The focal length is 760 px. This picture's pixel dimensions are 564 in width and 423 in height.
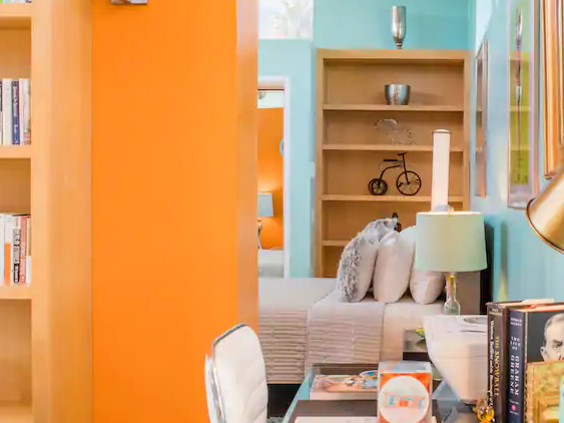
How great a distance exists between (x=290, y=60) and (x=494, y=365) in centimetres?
502

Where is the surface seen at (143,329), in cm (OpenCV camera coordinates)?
(-48, 41, 273)

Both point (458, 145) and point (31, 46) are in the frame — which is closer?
point (31, 46)

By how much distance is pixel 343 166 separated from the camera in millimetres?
6586

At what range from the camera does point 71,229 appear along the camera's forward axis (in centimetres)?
257

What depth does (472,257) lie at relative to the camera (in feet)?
10.3

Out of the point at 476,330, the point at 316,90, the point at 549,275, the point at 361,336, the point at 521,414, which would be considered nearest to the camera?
the point at 521,414

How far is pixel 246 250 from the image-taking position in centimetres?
285

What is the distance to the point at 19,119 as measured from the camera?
2.49 metres

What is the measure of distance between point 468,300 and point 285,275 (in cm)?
280

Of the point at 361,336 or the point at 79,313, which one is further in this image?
the point at 361,336

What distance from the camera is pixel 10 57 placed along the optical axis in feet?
8.98

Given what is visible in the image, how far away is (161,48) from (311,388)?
1.39 meters

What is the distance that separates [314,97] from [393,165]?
90cm

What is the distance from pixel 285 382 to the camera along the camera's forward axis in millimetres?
3975

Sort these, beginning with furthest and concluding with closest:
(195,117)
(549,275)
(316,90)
1. (316,90)
2. (195,117)
3. (549,275)

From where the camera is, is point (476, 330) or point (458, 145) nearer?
point (476, 330)

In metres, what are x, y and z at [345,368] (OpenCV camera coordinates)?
(0.18, 0.44, 2.14)

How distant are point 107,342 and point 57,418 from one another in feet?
1.12

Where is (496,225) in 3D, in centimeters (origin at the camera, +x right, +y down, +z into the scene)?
(107, 7, 369)

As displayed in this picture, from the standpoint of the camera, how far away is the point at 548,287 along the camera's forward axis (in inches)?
89.5

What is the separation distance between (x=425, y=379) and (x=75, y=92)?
1607 mm

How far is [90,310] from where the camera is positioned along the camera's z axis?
108 inches
